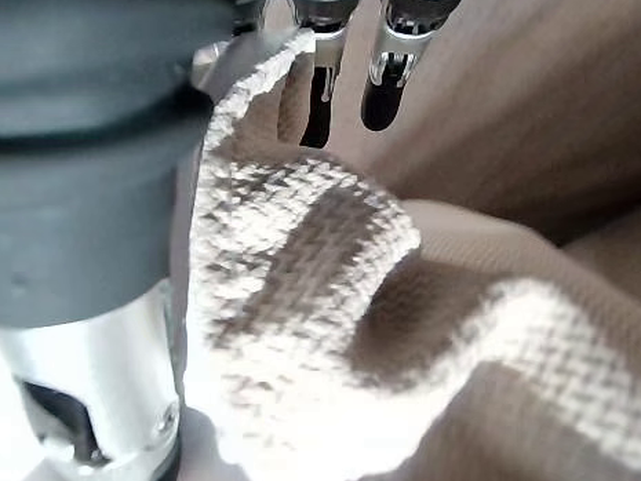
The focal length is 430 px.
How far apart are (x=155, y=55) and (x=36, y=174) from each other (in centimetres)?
2.0

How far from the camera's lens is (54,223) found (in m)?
0.052

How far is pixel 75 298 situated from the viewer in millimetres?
59

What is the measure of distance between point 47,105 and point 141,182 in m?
0.015

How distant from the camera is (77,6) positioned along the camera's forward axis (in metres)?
0.042

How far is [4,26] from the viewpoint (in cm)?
4.0

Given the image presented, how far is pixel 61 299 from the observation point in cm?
5.8

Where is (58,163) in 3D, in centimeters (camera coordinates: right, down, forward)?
(-3.1, -0.9, 4.8)

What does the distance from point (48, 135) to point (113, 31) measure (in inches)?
0.56

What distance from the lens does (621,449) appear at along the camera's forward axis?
0.091 meters

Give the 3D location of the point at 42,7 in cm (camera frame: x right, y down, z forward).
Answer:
(-2.8, -2.3, 4.0)

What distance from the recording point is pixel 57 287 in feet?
0.187

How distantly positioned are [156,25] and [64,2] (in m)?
0.010

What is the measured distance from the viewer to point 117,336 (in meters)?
0.066

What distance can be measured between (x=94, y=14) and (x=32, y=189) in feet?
0.069

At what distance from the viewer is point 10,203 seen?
48 millimetres

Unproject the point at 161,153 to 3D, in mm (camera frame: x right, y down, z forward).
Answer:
(-21, -12, 56)
